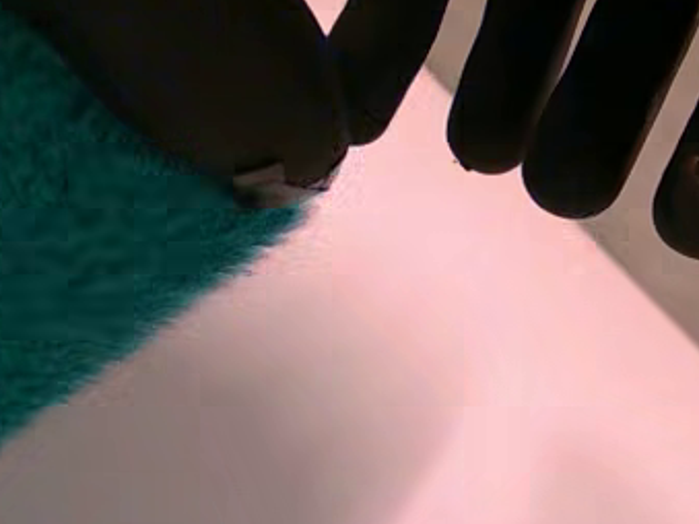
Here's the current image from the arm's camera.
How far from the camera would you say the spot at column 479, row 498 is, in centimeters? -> 28.8 centimeters
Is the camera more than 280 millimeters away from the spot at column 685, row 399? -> yep
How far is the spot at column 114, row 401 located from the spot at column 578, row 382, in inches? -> 9.4 inches
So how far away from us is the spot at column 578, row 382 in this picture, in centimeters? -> 39.0 centimeters
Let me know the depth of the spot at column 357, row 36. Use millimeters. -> 144 millimeters
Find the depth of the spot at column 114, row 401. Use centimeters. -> 22.8 centimeters
